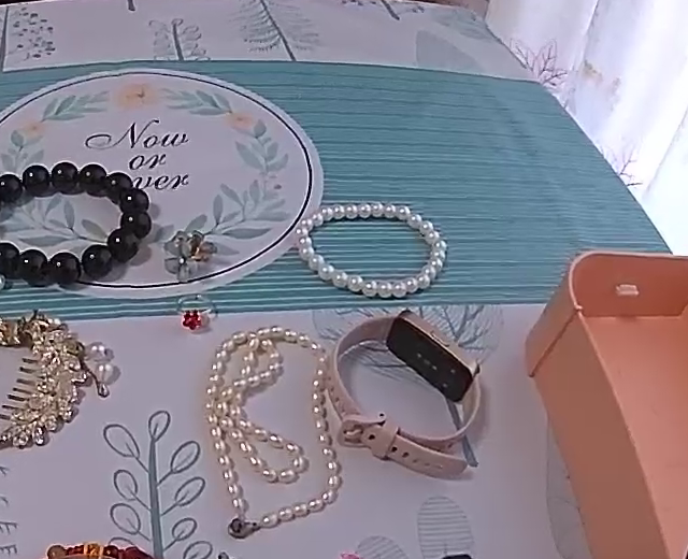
How far off is the point at (24, 185) from whoever took this picture? Round it. Spell it out.
Answer: Thirty-one centimetres
Say the depth of the point at (675, 123). Round it. Spell it out.
Answer: Fifty-three centimetres
When you look at this photo, can you tell me which of the two, the point at (52, 51) or the point at (655, 134), is positioned farther away from the camera that took it?
Answer: The point at (655, 134)
Does the point at (160, 415) sit beyond the 52 centimetres mark from the camera?
Answer: No
From where the camera is, is the point at (356, 455) the more distant one compared to the point at (671, 160)?
Answer: No
Between the point at (675, 123) and the point at (52, 51), how far is it? Round it. Spell it out.
Answer: Fifty-two centimetres
